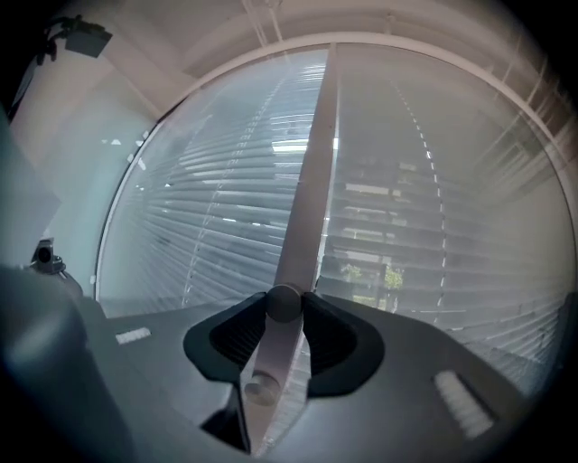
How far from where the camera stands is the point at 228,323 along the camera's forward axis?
59mm

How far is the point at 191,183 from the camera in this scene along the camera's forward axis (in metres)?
0.245

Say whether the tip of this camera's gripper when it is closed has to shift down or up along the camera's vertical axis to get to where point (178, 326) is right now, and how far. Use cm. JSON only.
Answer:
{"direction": "down", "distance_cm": 9.4}

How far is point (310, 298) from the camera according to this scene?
8.9cm

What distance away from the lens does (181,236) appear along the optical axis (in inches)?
8.19

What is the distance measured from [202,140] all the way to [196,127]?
0.438ft

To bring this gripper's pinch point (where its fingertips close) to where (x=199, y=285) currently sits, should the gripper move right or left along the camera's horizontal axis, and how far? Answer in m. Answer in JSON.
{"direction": "left", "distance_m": 0.119}

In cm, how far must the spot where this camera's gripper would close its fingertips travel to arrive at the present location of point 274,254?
5.1

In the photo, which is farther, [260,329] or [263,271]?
[263,271]

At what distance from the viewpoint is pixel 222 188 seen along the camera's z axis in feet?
0.689

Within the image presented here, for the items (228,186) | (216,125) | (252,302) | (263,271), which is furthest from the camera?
(216,125)

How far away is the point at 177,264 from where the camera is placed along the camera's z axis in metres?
0.193

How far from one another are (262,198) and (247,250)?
0.228 feet

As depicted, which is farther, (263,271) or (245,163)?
(245,163)

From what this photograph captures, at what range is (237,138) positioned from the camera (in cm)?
24.3

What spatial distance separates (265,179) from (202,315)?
201mm

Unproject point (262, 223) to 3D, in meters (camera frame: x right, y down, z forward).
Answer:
(-0.029, -0.003, 0.167)

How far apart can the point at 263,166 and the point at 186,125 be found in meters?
0.496

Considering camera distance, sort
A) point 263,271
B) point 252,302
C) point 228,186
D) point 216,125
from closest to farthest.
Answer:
point 252,302 < point 263,271 < point 228,186 < point 216,125

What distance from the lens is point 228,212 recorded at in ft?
0.622

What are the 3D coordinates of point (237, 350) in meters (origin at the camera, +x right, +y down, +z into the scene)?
(-0.029, 0.074, 0.062)

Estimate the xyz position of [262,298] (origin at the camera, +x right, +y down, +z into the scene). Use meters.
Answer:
(-0.018, 0.055, 0.096)

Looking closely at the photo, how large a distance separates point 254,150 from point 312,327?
0.249 meters

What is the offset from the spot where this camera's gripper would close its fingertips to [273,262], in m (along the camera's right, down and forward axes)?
(-0.007, -0.012, 0.044)

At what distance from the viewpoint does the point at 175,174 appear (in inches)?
10.96

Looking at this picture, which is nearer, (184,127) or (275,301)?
(275,301)
